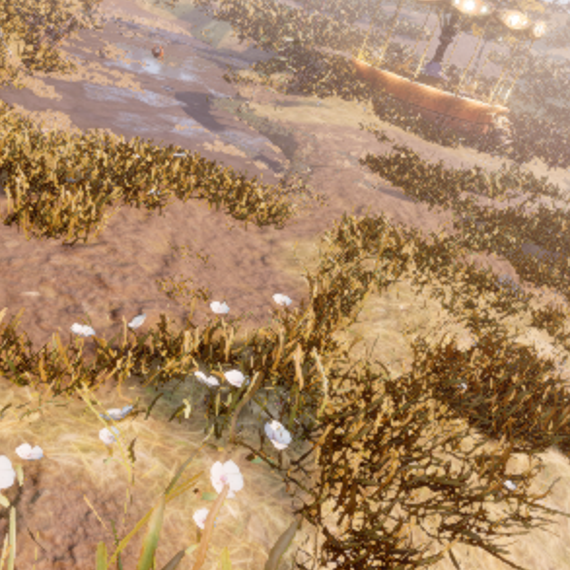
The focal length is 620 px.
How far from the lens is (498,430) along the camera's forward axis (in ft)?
22.2

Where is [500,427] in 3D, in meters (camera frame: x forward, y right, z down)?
(6.99, 2.29, 1.55)

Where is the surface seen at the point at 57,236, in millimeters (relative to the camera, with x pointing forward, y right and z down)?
(7550, -2878, -602)

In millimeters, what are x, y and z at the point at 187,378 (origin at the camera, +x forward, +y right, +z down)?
(5598, -909, 858)

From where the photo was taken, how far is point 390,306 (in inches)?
316

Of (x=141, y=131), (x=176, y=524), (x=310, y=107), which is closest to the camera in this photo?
(x=176, y=524)

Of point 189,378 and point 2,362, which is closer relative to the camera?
point 2,362

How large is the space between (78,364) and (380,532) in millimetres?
2839

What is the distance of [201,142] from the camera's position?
15763 mm

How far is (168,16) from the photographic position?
36631mm

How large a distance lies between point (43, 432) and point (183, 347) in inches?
75.6

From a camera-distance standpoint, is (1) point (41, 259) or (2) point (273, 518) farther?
(1) point (41, 259)

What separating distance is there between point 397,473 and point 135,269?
409 cm

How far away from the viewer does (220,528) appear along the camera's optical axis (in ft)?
13.7

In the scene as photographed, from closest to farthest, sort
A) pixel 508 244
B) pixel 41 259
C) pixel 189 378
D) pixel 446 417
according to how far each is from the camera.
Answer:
1. pixel 189 378
2. pixel 446 417
3. pixel 41 259
4. pixel 508 244

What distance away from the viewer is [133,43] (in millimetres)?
26500

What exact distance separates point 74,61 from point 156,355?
17.2 m

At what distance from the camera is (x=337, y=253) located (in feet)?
30.3

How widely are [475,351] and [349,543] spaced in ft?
14.0

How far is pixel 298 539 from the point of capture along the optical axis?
174 inches

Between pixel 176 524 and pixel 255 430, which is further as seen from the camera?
pixel 255 430

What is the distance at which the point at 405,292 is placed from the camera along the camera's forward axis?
865cm

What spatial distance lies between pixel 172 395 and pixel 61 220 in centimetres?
344
